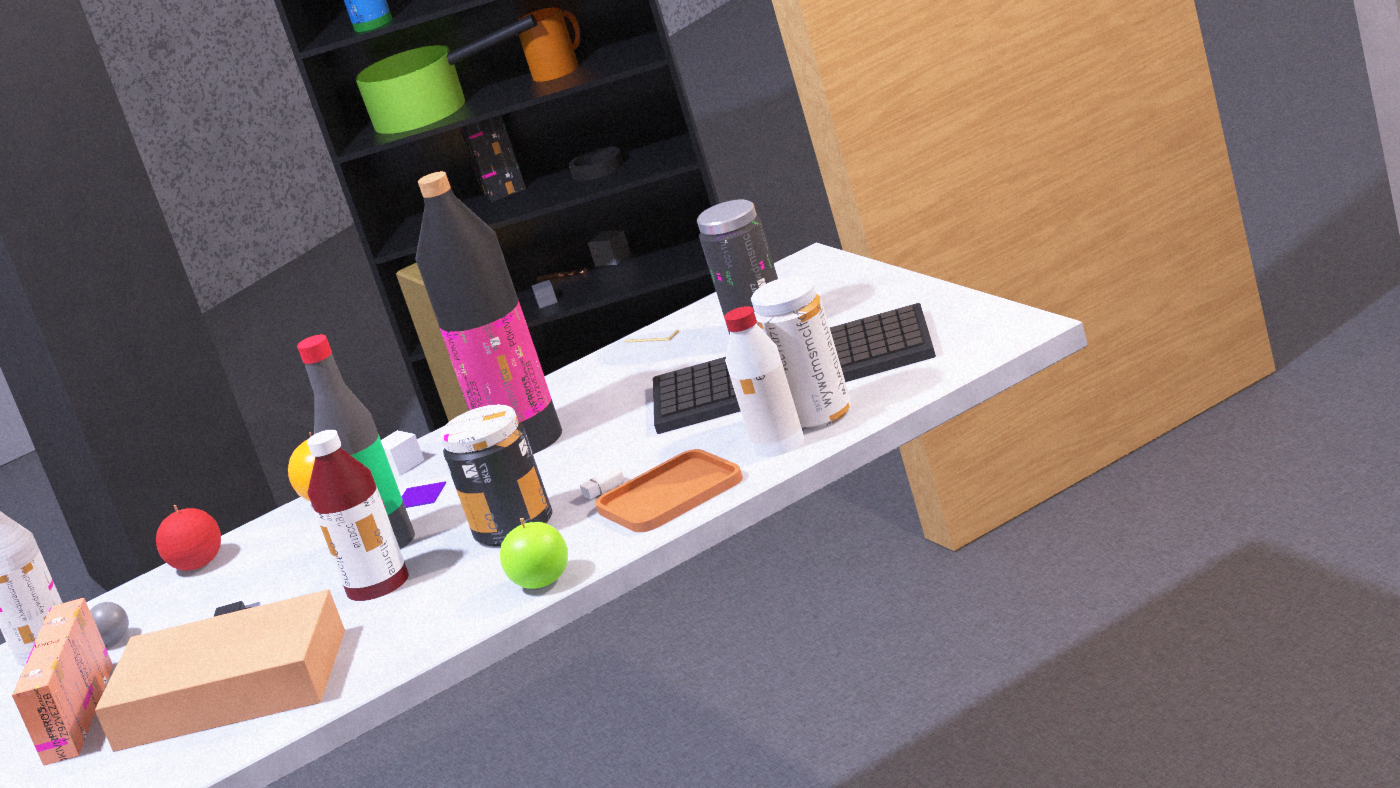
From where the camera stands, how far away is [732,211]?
112.50 inches

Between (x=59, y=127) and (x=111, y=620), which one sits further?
(x=59, y=127)

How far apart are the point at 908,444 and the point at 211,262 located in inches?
99.82

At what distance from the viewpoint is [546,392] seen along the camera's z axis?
280.7cm

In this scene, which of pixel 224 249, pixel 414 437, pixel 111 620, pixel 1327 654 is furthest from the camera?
pixel 224 249

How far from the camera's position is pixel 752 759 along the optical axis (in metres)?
3.459

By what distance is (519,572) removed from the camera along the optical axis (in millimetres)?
2472

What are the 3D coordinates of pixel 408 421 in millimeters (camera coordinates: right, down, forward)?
(-543, 51, 4916)

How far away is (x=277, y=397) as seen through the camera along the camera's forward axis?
5239 mm

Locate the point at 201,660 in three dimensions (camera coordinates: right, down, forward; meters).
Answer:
(-0.464, 0.248, 2.455)

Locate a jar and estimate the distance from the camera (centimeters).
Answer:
[804, 349], 261.2 centimeters

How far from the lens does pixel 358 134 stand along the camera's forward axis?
458.4cm

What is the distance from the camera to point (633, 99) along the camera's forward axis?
472.8 centimetres

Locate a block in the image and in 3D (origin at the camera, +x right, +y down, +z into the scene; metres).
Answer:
[402, 451], at (-0.322, 0.062, 2.851)

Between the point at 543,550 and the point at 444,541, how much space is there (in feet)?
0.731

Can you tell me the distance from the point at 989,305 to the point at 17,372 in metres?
2.139

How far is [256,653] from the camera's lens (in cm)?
243.4

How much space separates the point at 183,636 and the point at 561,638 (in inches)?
57.13

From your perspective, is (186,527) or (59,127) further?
(59,127)
